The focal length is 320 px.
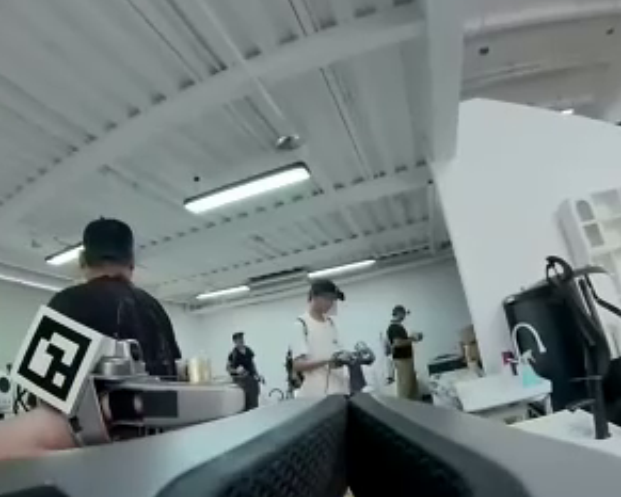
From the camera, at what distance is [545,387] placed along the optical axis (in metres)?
1.349

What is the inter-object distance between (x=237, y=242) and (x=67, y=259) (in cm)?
223.6

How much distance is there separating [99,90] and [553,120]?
482.5 centimetres

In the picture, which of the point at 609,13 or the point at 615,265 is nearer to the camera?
the point at 615,265

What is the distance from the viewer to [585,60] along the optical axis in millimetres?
5301

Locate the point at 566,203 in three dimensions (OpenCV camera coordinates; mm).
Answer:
(2725, -467, 2788)

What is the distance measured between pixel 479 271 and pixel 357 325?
9.946 feet

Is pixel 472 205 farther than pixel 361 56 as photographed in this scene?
Yes

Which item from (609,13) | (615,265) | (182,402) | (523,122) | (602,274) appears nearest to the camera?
(182,402)

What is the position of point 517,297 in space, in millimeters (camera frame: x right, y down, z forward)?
(1479, 369, 2021)

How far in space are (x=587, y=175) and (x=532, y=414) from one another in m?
3.025

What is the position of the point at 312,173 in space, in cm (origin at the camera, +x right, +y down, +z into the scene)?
(1.4, -76.8, 325.3)

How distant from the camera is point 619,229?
252.9cm

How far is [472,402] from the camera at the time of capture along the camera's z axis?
5.163 ft

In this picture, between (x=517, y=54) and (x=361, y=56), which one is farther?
(x=517, y=54)

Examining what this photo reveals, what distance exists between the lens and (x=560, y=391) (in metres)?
1.594

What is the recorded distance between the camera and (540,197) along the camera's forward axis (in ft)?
9.989

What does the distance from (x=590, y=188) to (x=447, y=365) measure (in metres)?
2.619

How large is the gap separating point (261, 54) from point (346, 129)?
1037mm

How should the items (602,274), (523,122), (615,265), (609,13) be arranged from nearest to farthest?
(602,274), (615,265), (523,122), (609,13)

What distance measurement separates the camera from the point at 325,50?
64.56 inches

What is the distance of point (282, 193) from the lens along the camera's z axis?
3.551 meters

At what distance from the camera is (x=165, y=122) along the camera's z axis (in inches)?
79.74
